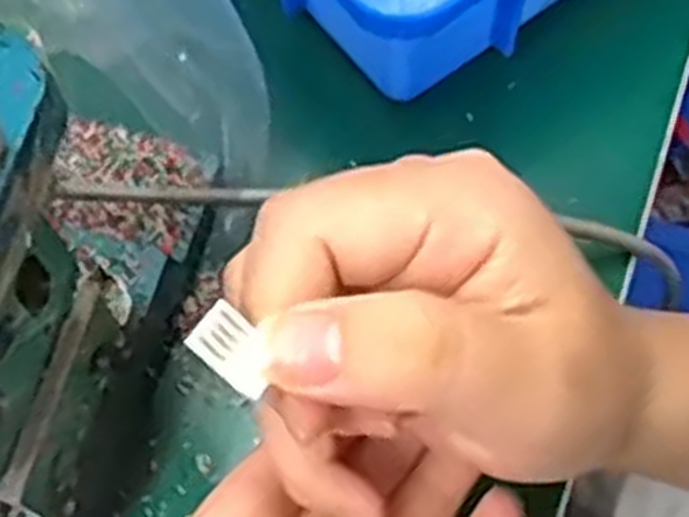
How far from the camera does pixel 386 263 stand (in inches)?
8.59

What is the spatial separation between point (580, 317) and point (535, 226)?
0.87 inches

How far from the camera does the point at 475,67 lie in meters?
0.402

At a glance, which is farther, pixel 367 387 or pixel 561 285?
pixel 561 285

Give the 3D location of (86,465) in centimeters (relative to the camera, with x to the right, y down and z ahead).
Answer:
(-8.3, 6.6, 34.2)

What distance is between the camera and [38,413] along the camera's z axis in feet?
0.902

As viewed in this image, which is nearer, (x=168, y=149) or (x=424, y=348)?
(x=424, y=348)

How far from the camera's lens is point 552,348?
0.221 meters

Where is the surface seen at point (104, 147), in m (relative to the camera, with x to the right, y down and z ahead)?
(-0.084, -0.039, 0.373)

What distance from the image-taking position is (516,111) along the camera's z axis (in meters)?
0.398

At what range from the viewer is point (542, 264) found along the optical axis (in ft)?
0.746

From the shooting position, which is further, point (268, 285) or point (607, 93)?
point (607, 93)

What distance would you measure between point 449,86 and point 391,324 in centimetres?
21.2

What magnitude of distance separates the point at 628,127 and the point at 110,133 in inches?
7.43

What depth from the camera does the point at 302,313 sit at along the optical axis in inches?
8.24

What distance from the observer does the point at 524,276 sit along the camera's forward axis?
22.5 cm

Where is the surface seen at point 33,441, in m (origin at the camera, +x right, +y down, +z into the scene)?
(-0.079, 0.047, 0.273)

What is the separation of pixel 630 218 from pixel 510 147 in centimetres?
5.1

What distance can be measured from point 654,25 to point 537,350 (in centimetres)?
23.6

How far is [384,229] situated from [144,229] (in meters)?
0.162

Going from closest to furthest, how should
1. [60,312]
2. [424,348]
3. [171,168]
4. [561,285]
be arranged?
[424,348] < [561,285] < [60,312] < [171,168]

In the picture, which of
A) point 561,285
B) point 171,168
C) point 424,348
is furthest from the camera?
point 171,168

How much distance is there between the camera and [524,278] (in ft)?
0.736
